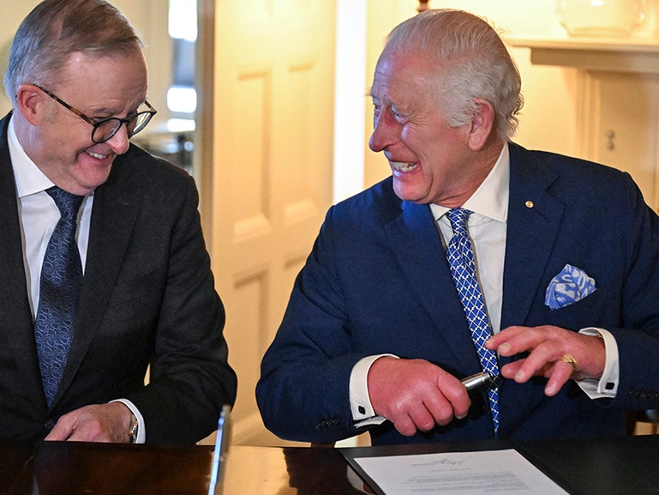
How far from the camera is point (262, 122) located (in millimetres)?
3604

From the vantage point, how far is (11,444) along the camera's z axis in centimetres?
155

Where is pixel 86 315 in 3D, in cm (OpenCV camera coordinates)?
(-41, 12, 196)

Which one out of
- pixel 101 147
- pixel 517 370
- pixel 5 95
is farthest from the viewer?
pixel 5 95

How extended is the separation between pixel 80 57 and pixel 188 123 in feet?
12.2

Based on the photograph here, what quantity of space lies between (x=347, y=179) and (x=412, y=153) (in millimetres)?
2123

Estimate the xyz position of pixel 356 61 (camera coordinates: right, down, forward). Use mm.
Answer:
(92, -649, 4049)

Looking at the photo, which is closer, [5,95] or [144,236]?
[144,236]

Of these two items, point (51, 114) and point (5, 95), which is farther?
point (5, 95)

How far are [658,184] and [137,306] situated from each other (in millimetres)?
2098

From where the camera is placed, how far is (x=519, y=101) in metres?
2.07

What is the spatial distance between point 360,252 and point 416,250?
103mm

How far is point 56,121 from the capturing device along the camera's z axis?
1920 millimetres

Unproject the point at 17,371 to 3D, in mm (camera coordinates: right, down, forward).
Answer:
(-529, 211, 1943)

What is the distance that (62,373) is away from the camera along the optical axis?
1.96 metres

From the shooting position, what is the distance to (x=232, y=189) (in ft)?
11.4

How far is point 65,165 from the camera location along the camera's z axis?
1.97 metres

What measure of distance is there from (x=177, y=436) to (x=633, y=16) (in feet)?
7.08

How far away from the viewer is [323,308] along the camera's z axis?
2.02m

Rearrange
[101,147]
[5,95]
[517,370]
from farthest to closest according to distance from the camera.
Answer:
[5,95] → [101,147] → [517,370]

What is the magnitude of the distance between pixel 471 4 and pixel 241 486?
2762 millimetres

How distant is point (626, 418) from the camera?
2.23 meters
